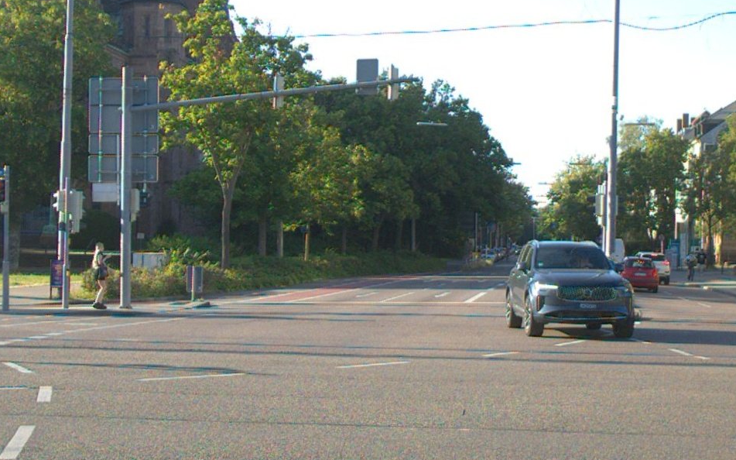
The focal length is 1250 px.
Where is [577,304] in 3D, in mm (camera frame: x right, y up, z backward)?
(3840, -1302, -22866)

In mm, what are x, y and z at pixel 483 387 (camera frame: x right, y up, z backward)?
(1252, -1633, -13593)

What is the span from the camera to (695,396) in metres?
12.9

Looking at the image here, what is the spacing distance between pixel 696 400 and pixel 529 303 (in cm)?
1084

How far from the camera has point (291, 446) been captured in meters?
9.17

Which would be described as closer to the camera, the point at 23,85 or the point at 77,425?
the point at 77,425

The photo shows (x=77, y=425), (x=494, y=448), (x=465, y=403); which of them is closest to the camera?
(x=494, y=448)

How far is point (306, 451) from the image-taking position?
9.04 m

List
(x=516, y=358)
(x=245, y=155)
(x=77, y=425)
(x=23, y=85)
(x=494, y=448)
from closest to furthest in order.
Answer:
(x=494, y=448) → (x=77, y=425) → (x=516, y=358) → (x=245, y=155) → (x=23, y=85)

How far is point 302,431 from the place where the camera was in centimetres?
998

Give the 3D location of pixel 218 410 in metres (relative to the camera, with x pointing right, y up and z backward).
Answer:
(-1.33, -1.54, -11.14)

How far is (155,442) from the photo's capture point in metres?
9.43

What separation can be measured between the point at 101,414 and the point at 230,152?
47627 mm

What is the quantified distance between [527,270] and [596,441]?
591 inches

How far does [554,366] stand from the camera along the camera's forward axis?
16.6 meters

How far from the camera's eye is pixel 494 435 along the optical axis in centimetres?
979

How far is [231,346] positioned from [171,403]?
25.8ft

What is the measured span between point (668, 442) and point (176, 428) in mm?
3886

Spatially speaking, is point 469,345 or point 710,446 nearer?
point 710,446

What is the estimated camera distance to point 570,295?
2302cm

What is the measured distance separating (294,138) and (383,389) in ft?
166

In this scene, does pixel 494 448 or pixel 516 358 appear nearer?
pixel 494 448

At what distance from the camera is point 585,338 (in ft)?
73.1
